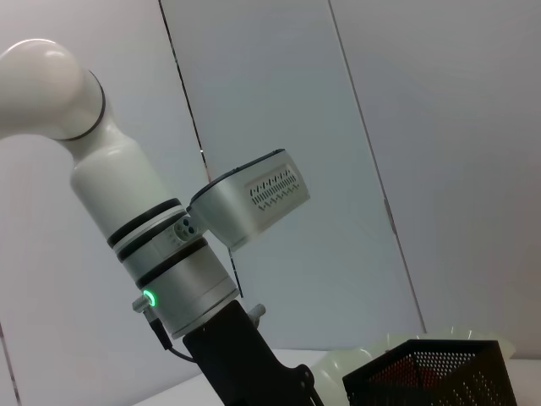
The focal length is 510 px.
<question>What's the depth of the spot at (375, 79) in this frame?</question>
<answer>Approximately 660 mm.</answer>
<question>Depth-wise, the spot at (27, 292) or the spot at (490, 134): which comes first?</question>
<answer>The spot at (490, 134).</answer>
<question>Compare the depth of the spot at (366, 260) and the spot at (213, 22). Which is farther?</question>
<answer>The spot at (213, 22).</answer>
